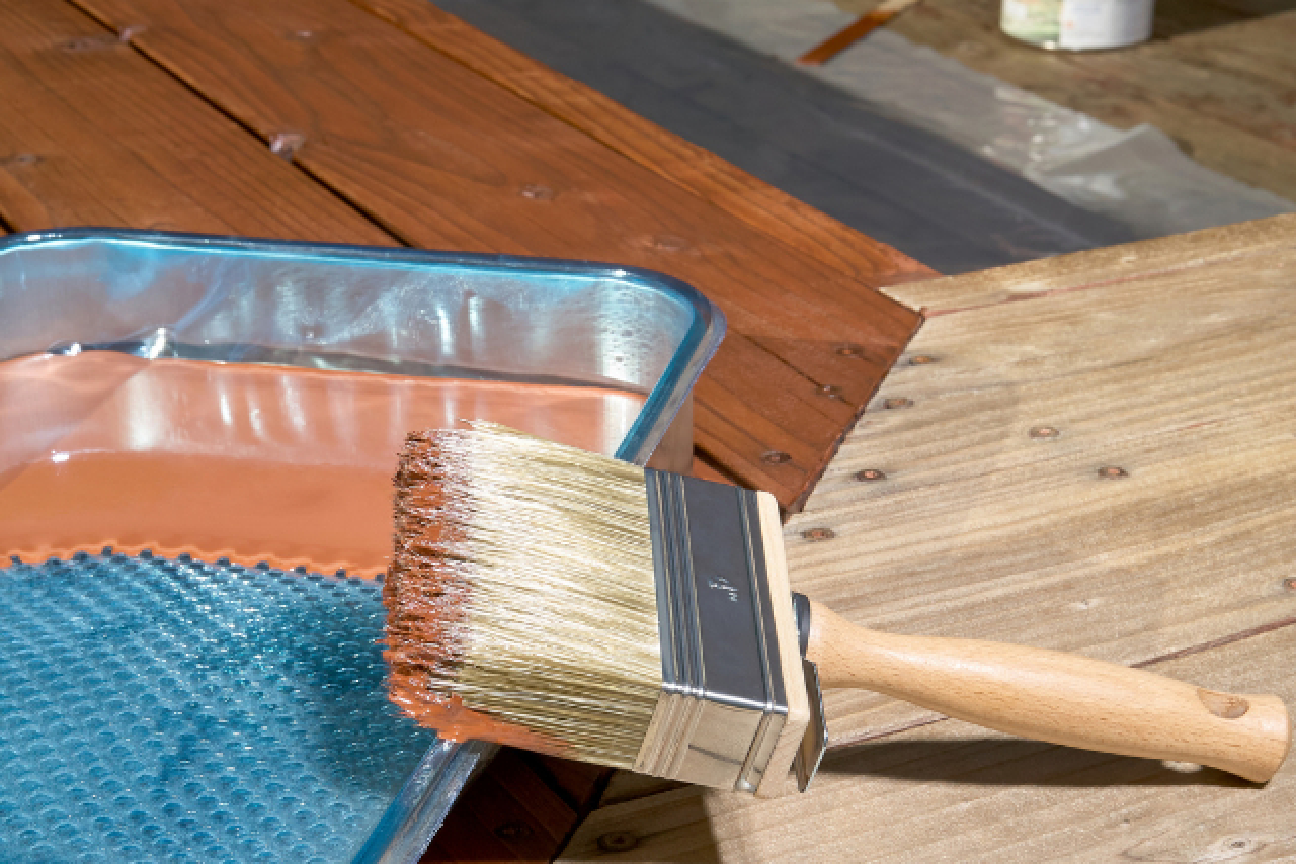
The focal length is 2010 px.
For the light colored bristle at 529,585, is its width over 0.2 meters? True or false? False.
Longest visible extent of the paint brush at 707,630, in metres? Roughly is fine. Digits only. 0.23
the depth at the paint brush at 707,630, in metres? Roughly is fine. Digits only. 0.51
